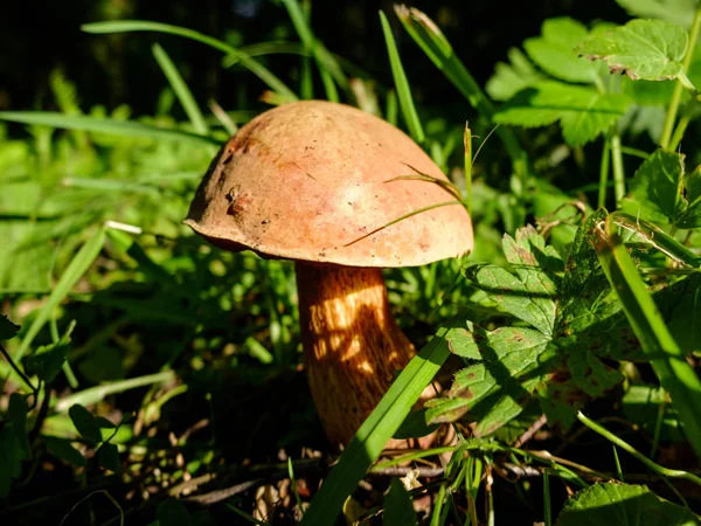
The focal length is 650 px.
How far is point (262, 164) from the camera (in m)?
0.200
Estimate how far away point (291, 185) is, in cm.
19.3
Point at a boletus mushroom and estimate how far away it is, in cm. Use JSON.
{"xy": [333, 236], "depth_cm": 18.8}
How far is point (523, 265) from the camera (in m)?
0.188
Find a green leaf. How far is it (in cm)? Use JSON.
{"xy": [548, 337], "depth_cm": 18.0}
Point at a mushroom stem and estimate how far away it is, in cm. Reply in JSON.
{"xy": [347, 344], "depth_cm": 22.3}
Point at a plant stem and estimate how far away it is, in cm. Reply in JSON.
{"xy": [679, 84], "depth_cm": 21.5}
